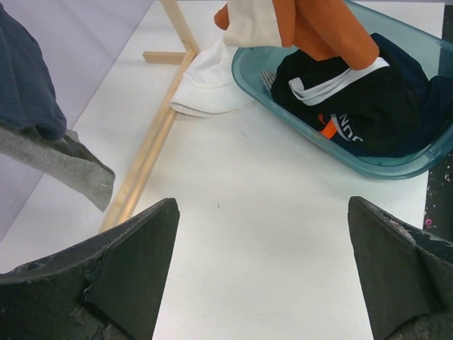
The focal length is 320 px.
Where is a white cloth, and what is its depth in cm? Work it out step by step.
Pixel: (208, 96)
Opposite edges: (196, 56), (215, 114)
Span in the image = √((215 − 196)² + (114 − 56)²) = 61 px
Real span ≈ 12.2 cm
Depth = focal length × real span ÷ span in the image = 320 × 12.2 ÷ 61 = 64.0 cm
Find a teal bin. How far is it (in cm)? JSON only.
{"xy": [444, 60], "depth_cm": 48.7}
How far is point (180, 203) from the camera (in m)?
0.540
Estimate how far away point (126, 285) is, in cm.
9.3
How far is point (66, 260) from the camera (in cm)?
7.8
